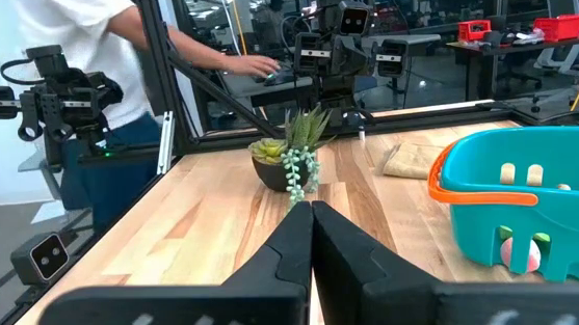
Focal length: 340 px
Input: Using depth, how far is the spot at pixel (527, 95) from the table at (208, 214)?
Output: Around 4.24 m
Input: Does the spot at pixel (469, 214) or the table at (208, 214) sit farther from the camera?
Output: The table at (208, 214)
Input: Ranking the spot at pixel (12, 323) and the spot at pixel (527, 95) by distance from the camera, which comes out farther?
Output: The spot at pixel (527, 95)
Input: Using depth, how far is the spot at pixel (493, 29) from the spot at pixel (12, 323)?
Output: Around 3.02 m
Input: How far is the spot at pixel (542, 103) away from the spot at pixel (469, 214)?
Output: Around 3.96 m
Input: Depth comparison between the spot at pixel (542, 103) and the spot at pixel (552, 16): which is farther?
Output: The spot at pixel (542, 103)
